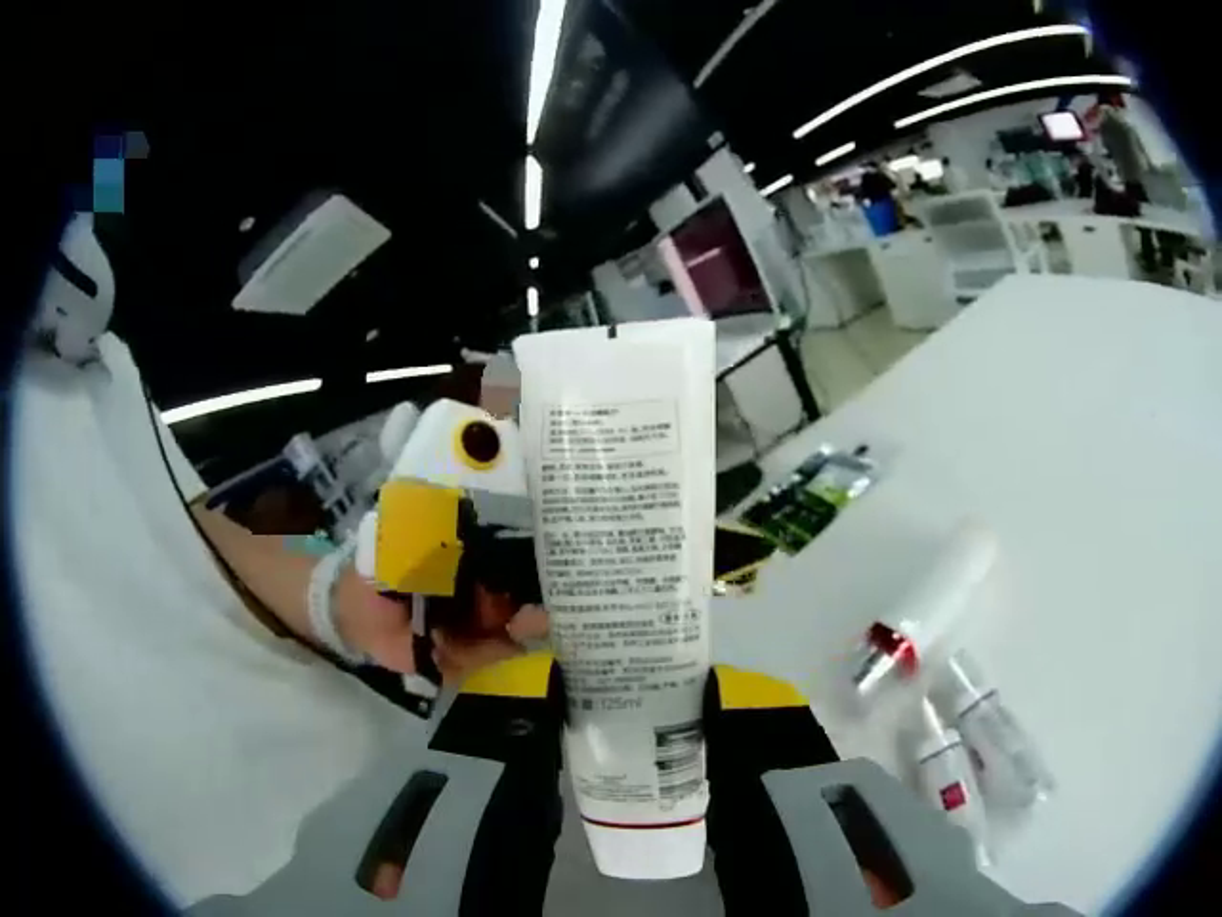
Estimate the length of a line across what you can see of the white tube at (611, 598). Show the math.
Real size ≈ 4.2 cm
Edge pixels: (545, 598), (709, 598)
Size in the image = 709 - 545 = 164 px
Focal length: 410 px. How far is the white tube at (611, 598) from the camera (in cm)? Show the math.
Distance = focal length × real size / size in the image = 410 × 4.2 / 164 = 10.5 cm
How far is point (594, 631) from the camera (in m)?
0.097
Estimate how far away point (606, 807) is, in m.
0.094
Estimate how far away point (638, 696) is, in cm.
9.4
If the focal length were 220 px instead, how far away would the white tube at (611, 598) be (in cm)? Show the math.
Distance = focal length × real size / size in the image = 220 × 4.2 / 164 = 5.6 cm
